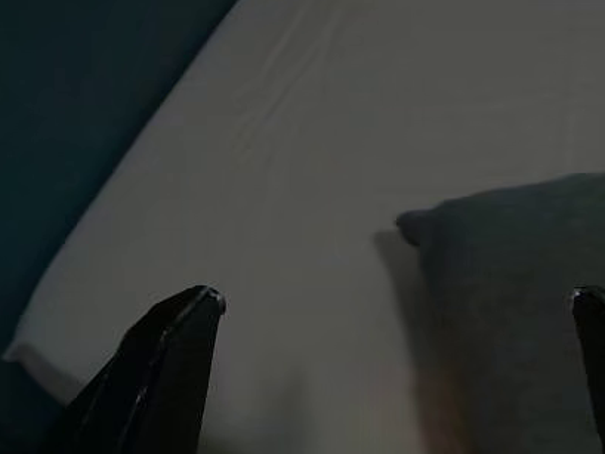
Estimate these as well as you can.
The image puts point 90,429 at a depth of 72 millimetres.
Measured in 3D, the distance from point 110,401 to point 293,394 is 361 millimetres.
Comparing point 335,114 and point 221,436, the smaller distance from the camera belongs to point 221,436.
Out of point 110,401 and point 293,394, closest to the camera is point 110,401.
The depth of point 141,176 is 605 millimetres.
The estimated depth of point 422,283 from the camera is 447 millimetres.
